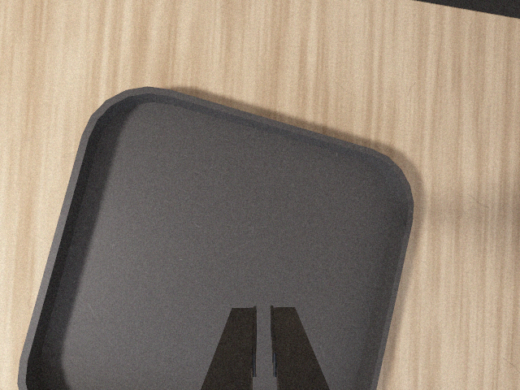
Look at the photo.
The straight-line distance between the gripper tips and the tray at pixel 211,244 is 13.2 cm.
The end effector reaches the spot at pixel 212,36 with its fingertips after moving 3.4 cm left, 10.8 cm up and 16.4 cm forward.
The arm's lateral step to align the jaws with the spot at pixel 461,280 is 15.5 cm right.
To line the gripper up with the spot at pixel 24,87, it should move 14.8 cm left and 7.4 cm up.
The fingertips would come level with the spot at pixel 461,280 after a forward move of 15.1 cm.
